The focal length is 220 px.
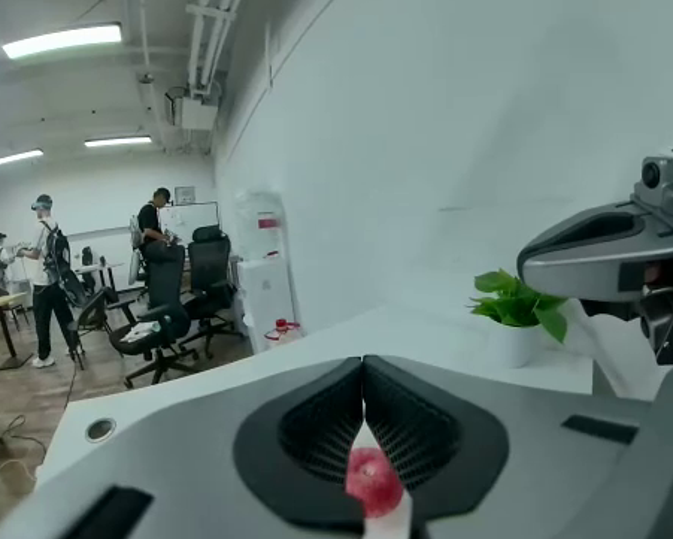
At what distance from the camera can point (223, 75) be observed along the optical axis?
2280 mm

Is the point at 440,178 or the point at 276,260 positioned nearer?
the point at 440,178

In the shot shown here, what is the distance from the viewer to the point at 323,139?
90.7 cm

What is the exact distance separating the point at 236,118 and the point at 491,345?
2.763 m

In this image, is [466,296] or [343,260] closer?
[466,296]

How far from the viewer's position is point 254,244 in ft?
4.717

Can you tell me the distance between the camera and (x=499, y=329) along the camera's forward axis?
1.138ft

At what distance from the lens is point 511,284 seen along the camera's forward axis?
1.187ft

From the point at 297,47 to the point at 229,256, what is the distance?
190.9 cm

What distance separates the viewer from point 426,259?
2.027 ft

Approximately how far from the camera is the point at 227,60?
2061 millimetres

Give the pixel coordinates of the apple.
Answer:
[373, 477]

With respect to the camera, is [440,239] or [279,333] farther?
[279,333]

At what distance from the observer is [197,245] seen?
2.191 meters

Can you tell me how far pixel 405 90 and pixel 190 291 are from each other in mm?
2454

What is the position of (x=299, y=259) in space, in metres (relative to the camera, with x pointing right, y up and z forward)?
(-0.222, 0.061, 1.334)

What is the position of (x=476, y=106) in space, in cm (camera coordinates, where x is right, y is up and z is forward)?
(32.3, 37.7, 38.7)

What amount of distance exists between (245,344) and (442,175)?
7.143 feet
